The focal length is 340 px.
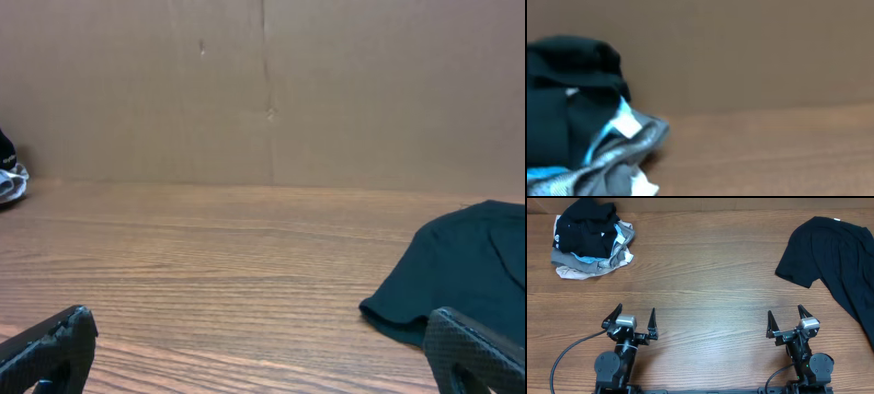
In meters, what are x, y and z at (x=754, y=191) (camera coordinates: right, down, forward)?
(0.070, 0.121, 0.431)

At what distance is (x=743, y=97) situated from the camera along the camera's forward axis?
24.75 inches

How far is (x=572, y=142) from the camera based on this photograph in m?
0.37

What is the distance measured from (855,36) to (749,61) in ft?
0.63

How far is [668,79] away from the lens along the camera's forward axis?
615mm

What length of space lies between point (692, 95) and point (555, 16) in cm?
24.0

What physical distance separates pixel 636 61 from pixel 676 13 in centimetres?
10.6

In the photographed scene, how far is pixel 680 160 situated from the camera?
511 millimetres

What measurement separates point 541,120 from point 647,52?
0.26m

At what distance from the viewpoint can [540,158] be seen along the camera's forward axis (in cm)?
35.6

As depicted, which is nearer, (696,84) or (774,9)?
(774,9)

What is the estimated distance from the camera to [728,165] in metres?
0.49

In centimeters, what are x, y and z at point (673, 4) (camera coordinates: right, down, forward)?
(-3.8, -14.2, 55.6)

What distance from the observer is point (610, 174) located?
410 millimetres

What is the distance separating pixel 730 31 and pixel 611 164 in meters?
0.29

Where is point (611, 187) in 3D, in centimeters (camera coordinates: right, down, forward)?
(-10.0, 10.4, 40.7)

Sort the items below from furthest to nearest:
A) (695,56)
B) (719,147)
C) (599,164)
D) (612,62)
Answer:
(695,56), (719,147), (612,62), (599,164)

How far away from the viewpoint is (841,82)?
2.008ft

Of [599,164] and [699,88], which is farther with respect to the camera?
[699,88]

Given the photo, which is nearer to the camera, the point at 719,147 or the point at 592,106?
the point at 592,106

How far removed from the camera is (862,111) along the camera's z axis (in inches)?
23.63

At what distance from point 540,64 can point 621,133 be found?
11.0 cm

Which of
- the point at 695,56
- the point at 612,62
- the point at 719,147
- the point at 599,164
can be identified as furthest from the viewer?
the point at 695,56
